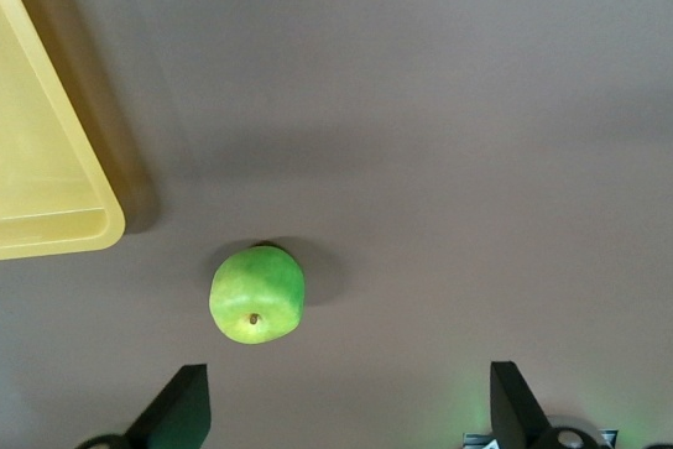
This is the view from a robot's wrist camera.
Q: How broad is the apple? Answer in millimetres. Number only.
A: 75
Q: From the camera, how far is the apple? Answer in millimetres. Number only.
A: 381
